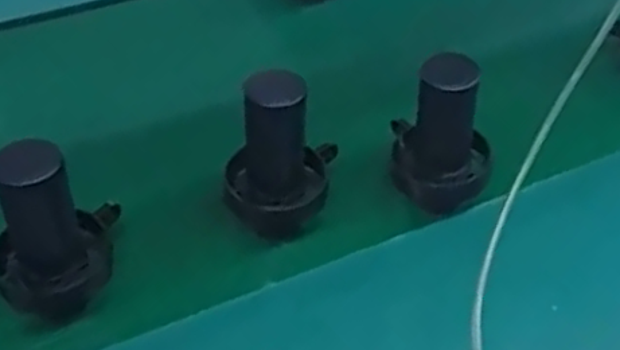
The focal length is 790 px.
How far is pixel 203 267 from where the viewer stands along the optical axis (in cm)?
75.9

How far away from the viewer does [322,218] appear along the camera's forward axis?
79.0 centimetres

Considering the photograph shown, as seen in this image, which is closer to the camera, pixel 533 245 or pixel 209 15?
pixel 533 245

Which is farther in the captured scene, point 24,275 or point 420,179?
point 420,179

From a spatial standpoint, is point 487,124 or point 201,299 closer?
point 201,299

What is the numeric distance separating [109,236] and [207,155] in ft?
0.412

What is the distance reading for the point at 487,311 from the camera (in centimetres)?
70.1

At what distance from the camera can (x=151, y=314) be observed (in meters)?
0.737

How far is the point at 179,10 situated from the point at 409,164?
487 mm

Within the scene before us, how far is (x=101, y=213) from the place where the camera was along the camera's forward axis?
736 mm

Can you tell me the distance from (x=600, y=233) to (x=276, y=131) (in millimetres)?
338

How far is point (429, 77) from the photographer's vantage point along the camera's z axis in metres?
0.711

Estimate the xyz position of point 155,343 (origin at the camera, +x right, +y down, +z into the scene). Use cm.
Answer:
(-13.0, 14.1, 67.9)

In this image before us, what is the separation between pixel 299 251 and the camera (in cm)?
78.2

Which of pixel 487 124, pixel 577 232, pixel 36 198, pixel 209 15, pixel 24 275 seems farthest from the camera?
pixel 209 15

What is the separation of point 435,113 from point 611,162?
0.210 m

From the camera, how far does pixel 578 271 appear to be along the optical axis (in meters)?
0.750

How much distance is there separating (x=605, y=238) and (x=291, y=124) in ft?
1.093

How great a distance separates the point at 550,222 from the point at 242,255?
0.301 metres

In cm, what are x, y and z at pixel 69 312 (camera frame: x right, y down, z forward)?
(-21.4, 12.2, 71.8)

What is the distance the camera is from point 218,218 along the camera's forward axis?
2.530ft

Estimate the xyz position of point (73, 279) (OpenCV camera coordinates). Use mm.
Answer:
(-202, 89, 689)

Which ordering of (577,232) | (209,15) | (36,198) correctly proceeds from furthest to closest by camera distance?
1. (209,15)
2. (577,232)
3. (36,198)
